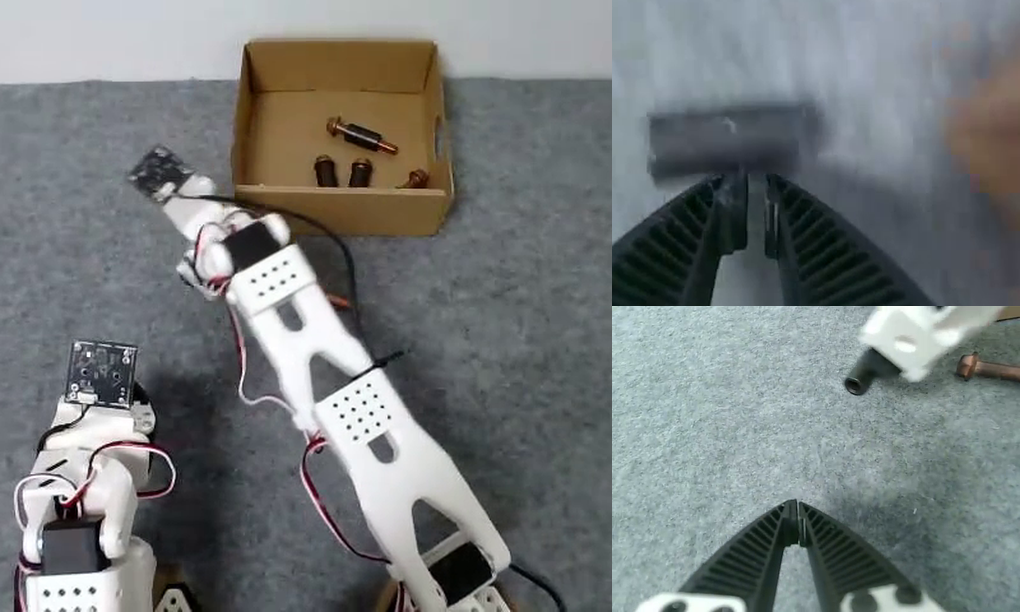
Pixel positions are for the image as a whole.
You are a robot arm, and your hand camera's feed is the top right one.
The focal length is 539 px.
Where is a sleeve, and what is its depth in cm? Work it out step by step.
Pixel: (732, 139)
Edges: (649, 146), (821, 132)
Size in the image = sqrt((821 - 649)^2 + (146 - 132)^2) = 173 px
True size ≈ 4.5 cm
Distance from the camera = focal length * true size / size in the image = 539 * 4.5 / 173 = 14.0 cm
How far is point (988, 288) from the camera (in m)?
0.148
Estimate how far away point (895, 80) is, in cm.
14.7
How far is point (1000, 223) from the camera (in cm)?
15.0
